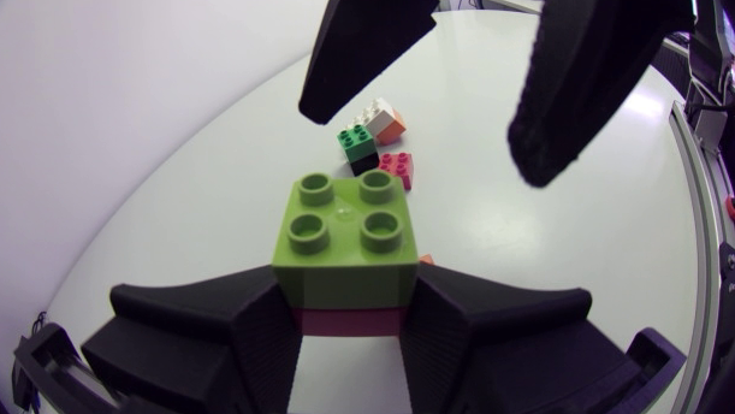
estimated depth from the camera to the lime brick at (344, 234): 62 millimetres
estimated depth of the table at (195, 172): 404 millimetres
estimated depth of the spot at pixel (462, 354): 41 millimetres
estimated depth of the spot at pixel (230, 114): 528 millimetres
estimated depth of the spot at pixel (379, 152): 311 millimetres
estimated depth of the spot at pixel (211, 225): 302 millimetres
